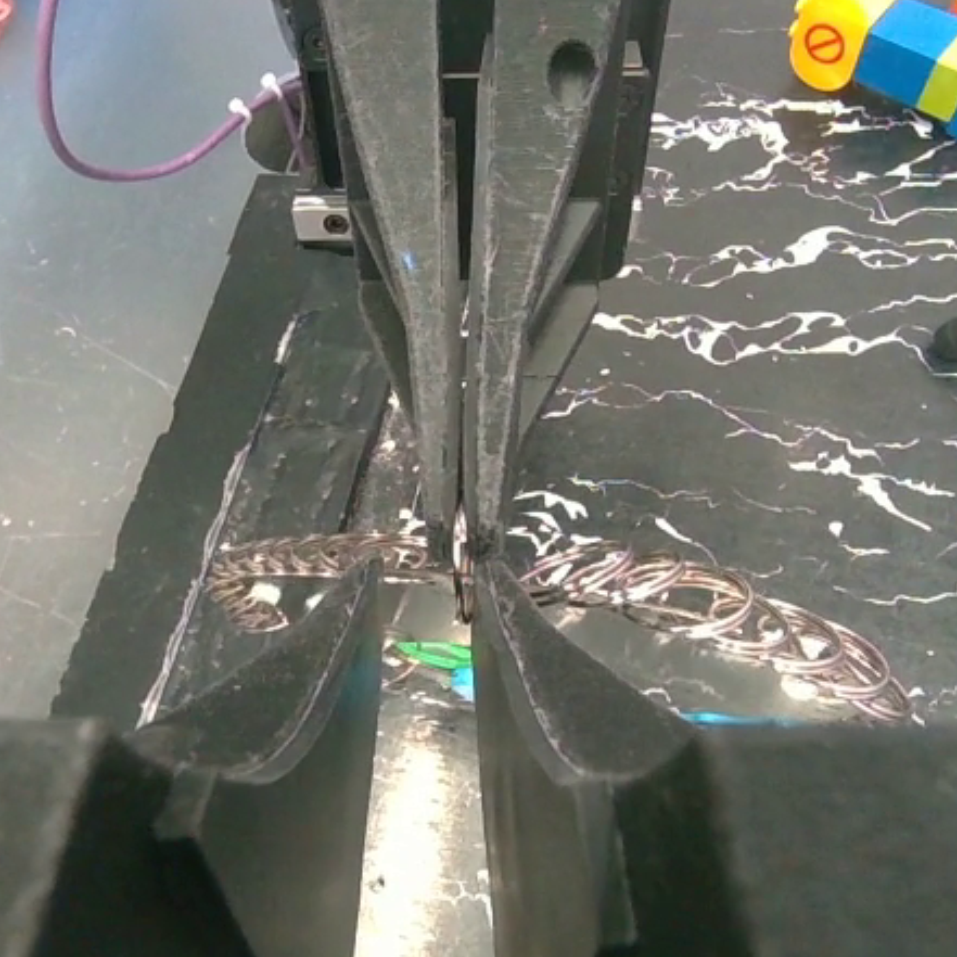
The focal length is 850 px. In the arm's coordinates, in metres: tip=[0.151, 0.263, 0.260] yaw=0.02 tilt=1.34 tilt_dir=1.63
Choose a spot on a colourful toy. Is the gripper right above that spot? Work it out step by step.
Colourful toy: at (864, 35)
Where the gripper would land: (426, 581)
Gap right in the picture ≈ 0.199 m
Gap up in the picture ≈ 0.355 m
Picture right, in the arm's axes = (cos(yaw), sin(yaw)) = (cos(0.02), sin(0.02)) = (1.000, 0.020)
Picture up, in the arm's axes = (-sin(yaw), cos(yaw)) = (-0.020, 1.000)
Move = gap right × picture right + gap up × picture up = 0.199 × (1.000, 0.020) + 0.355 × (-0.020, 1.000) = (0.192, 0.359) m
New position = tip + move = (0.151, 0.263) + (0.192, 0.359) = (0.343, 0.622) m
Length of the move = √(0.192² + 0.359²) = 0.407 m
Lined up (within 0.02 m)? 0.407 ≥ 0.02, so no
